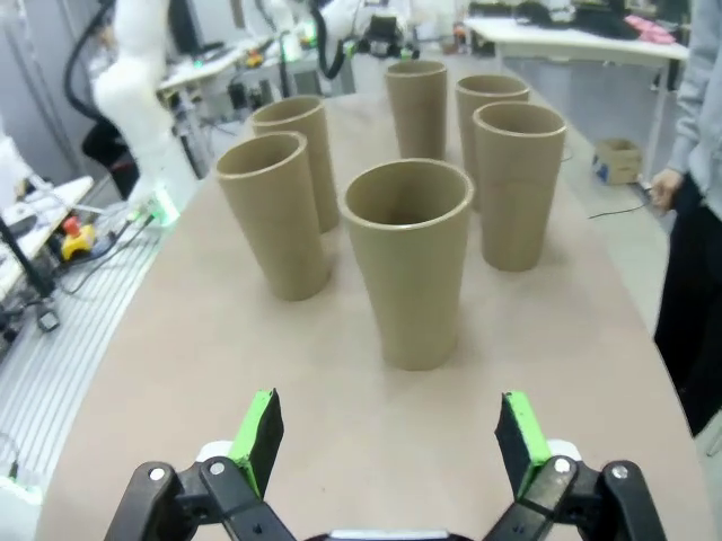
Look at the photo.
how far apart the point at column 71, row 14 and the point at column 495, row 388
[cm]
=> Roughly 488.9 cm.
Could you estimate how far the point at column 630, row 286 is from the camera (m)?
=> Approximately 1.500 m.
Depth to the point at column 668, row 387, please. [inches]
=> Close to 10.9 in.
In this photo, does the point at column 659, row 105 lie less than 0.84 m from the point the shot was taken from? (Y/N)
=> N
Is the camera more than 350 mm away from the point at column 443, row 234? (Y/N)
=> N
